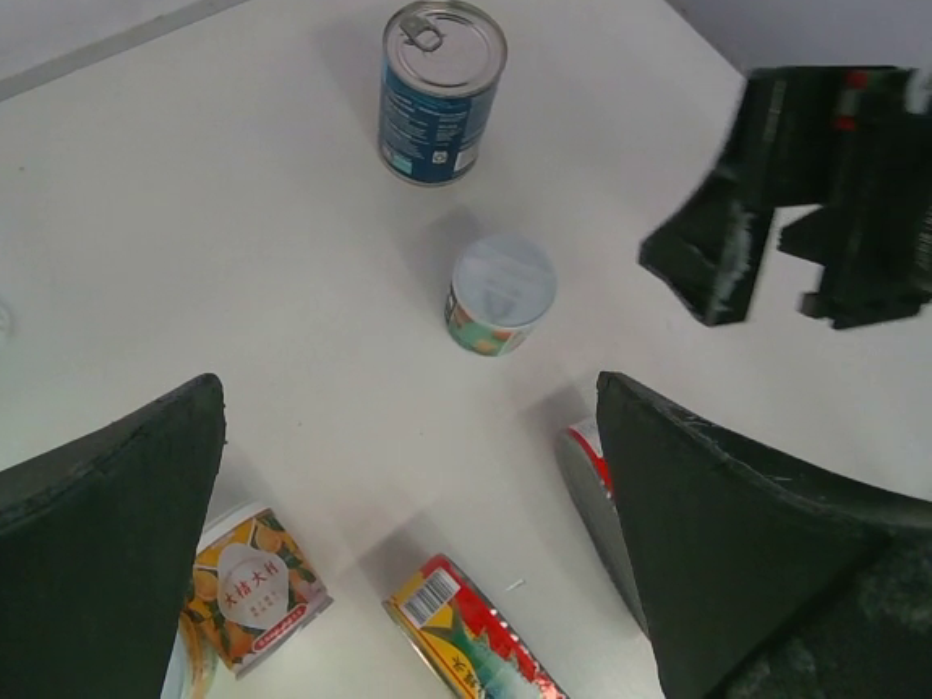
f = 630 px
To align with the gripper, the tall can at (443, 46) must be shifted in the image frame to the left.
Vertical direction of the pale-lidded can at (504, 278) from the tall can at (443, 46) in the frame: down
Side of the pale-lidded can at (504, 278) the gripper is on (as seen in the image): left
